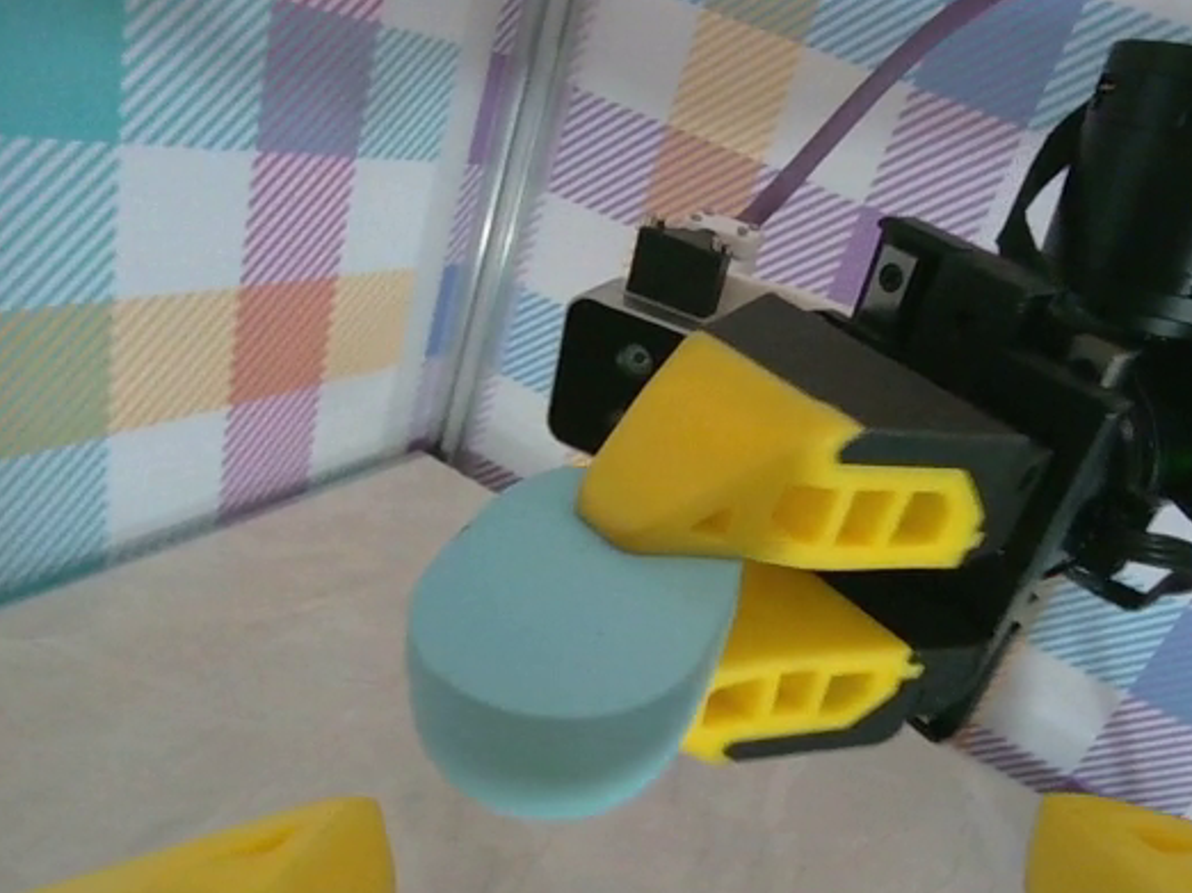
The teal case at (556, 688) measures 41 mm across.
